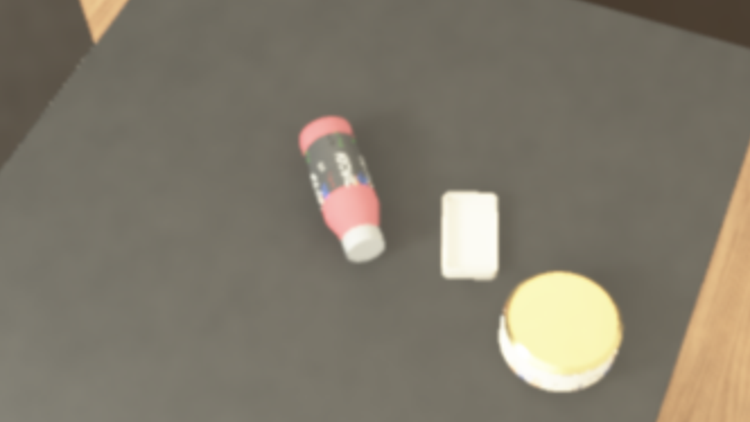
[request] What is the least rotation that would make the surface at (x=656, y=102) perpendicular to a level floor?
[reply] 90 degrees
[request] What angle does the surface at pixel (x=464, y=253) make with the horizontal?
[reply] 0 degrees
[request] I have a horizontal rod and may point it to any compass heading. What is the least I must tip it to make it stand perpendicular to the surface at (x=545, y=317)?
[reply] 90 degrees
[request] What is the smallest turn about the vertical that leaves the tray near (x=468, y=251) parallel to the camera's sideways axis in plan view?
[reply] 88 degrees
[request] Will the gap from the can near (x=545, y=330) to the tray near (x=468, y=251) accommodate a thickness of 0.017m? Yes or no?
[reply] Yes
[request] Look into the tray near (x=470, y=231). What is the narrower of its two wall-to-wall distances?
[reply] 0.038m
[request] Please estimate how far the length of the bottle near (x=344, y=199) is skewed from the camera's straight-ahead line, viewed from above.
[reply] 16 degrees
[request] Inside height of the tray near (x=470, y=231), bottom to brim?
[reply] 0.008m
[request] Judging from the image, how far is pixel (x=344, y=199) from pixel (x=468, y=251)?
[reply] 0.107m
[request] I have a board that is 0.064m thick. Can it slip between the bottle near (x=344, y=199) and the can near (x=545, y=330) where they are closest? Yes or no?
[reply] Yes
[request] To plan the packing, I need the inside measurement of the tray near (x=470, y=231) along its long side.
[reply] 0.070m
